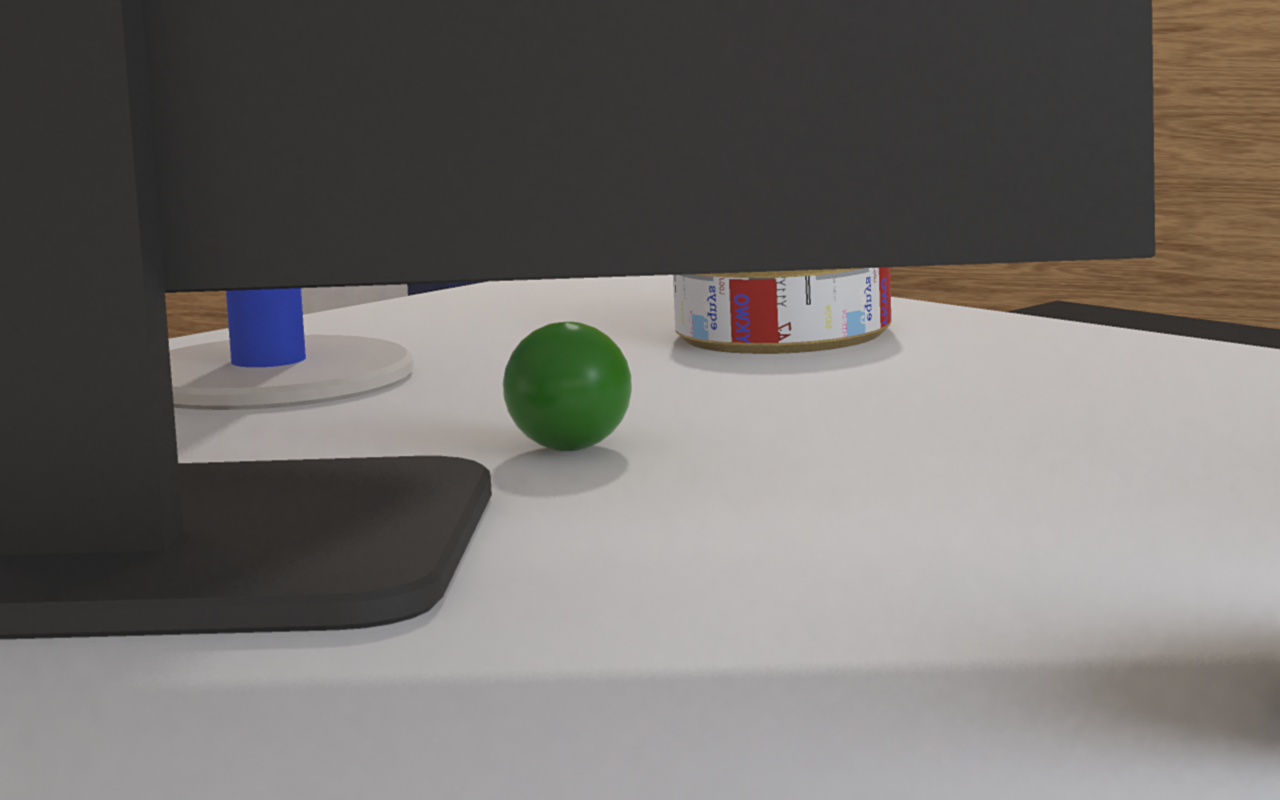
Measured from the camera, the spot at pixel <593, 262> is 0.866 m away.
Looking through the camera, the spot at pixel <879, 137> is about 0.853 m away.
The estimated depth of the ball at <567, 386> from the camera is 0.989 m.
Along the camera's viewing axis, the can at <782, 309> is 1.156 m out.
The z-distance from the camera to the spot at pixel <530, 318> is 1.266 m.
